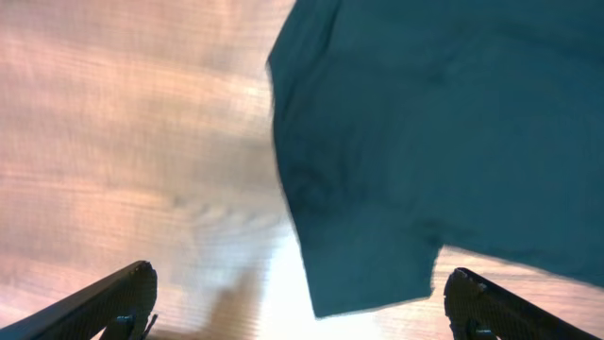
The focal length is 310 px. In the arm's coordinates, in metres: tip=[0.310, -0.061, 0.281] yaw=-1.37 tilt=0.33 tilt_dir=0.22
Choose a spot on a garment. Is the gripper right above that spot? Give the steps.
Garment: pixel (439, 122)
Spot straight below the gripper: (304, 168)
Gap right in the picture ≈ 0.162 m
Gap up in the picture ≈ 0.059 m
Picture right, in the arm's axes = (cos(yaw), sin(yaw)) = (cos(-1.37), sin(-1.37)) = (0.199, -0.980)
Picture up, in the arm's axes = (-sin(yaw), cos(yaw)) = (0.980, 0.199)
Move = gap right × picture right + gap up × picture up = 0.162 × (0.199, -0.980) + 0.059 × (0.980, 0.199) = (0.090, -0.147) m
New position = tip + move = (0.310, -0.061) + (0.090, -0.147) = (0.400, -0.208) m
Length of the move = √(0.090² + (-0.147)²) = 0.172 m
Lined up (within 0.02 m)? 0.172 ≥ 0.02, so no
